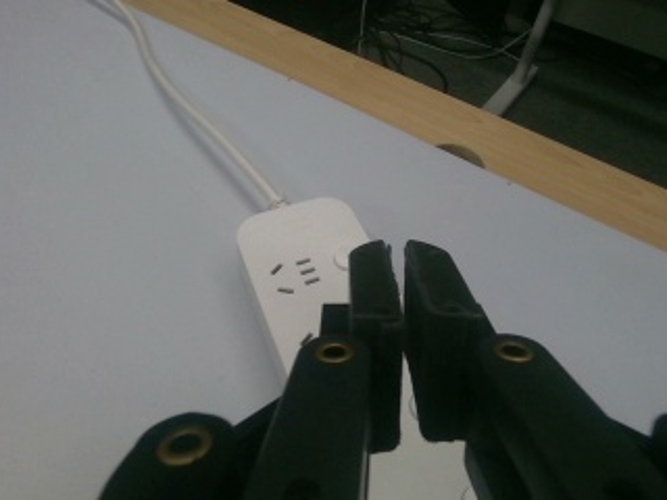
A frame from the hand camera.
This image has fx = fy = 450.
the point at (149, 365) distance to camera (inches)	8.9
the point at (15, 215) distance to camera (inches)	10.8
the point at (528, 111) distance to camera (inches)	53.1
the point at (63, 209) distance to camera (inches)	11.0
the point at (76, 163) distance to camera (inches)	11.9
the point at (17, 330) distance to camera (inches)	9.2
